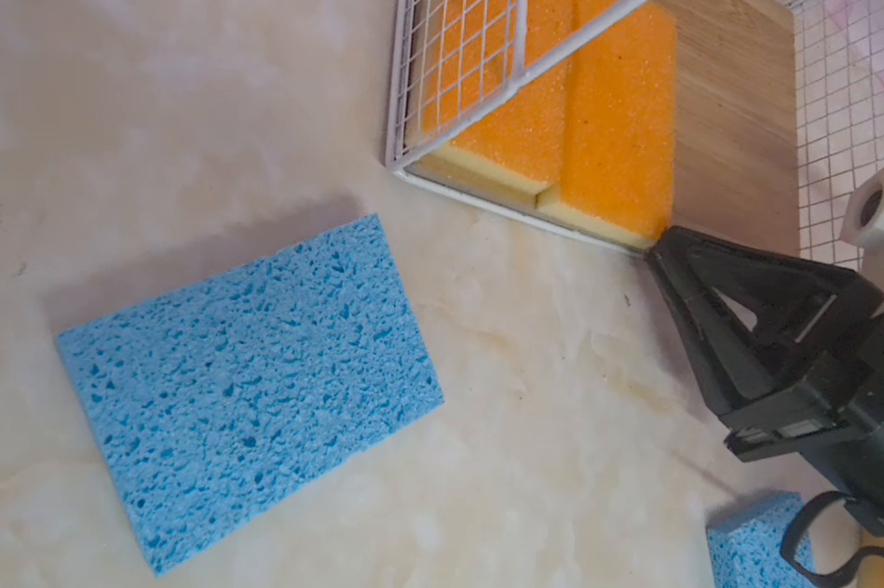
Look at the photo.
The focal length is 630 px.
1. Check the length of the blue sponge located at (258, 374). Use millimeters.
Approximately 118 mm.
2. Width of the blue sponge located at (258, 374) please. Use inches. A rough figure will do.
Approximately 3 in.
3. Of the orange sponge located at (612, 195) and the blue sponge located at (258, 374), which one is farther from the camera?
The orange sponge.
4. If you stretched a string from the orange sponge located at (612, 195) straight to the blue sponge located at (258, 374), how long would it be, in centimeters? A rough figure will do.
Approximately 18 cm.
